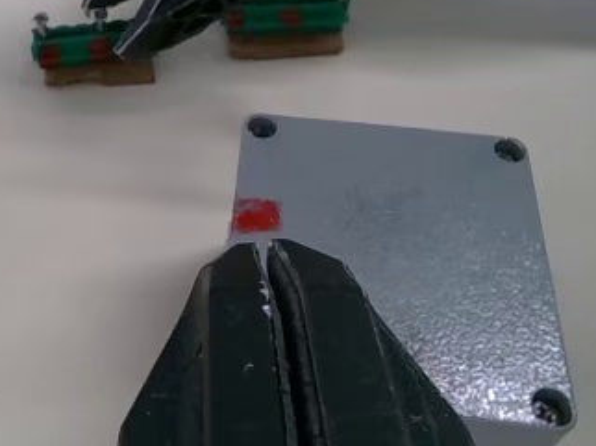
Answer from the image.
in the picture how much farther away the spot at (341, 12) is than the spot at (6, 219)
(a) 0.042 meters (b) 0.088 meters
a
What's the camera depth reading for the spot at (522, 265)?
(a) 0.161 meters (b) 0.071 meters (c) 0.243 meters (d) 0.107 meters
a
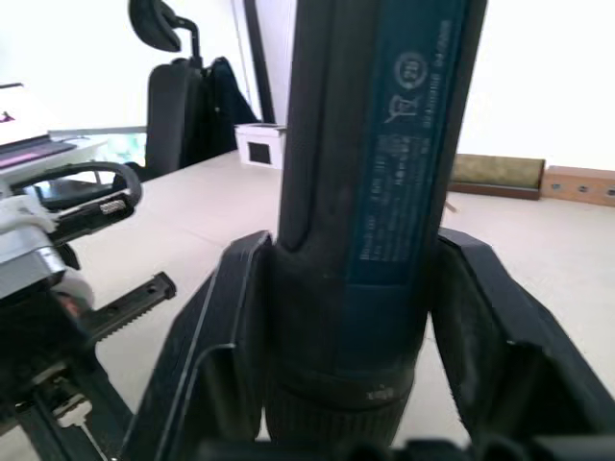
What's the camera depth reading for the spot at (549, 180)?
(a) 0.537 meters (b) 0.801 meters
a
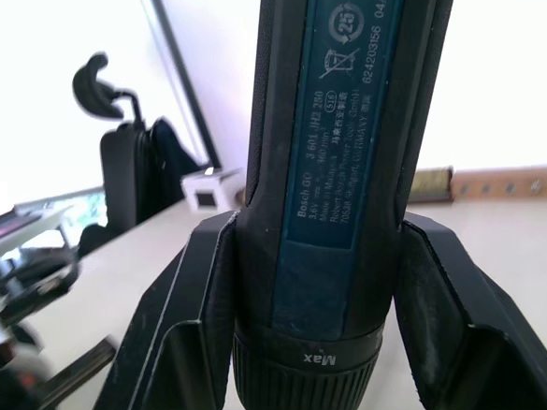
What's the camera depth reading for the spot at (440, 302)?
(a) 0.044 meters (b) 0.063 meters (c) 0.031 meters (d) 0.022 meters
b
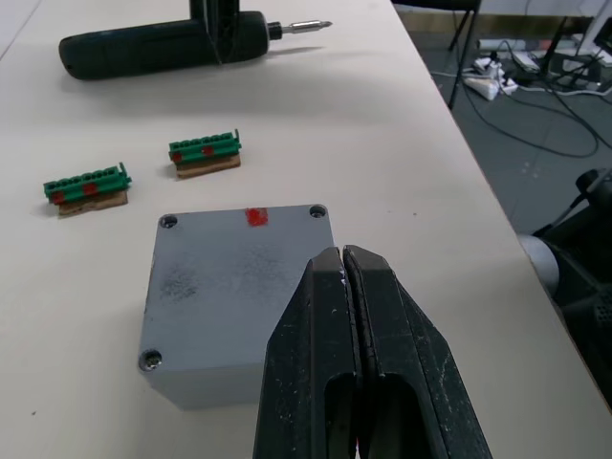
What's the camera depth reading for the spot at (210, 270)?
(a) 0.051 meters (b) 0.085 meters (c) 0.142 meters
c
